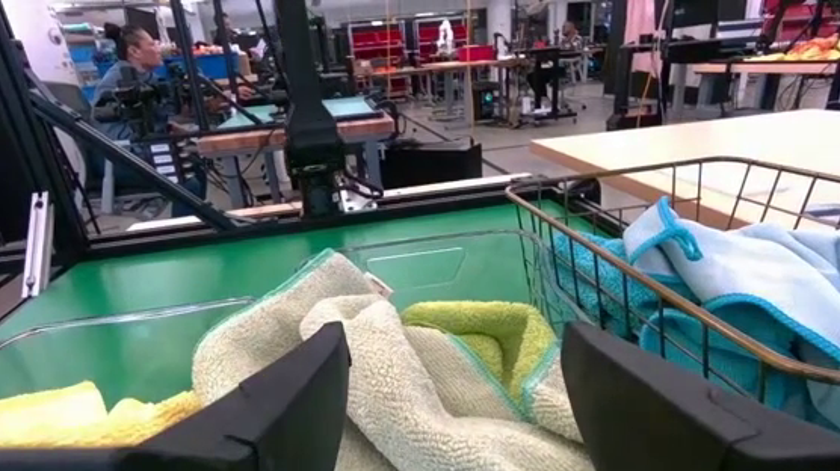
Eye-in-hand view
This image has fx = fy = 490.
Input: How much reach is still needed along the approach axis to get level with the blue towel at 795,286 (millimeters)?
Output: 120 mm.
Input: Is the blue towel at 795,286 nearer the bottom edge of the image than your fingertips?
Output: No.
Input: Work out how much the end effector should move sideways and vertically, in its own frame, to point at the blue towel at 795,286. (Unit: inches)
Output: Right 6.9 in and down 1.3 in.
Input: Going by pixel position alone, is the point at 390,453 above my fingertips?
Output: No.
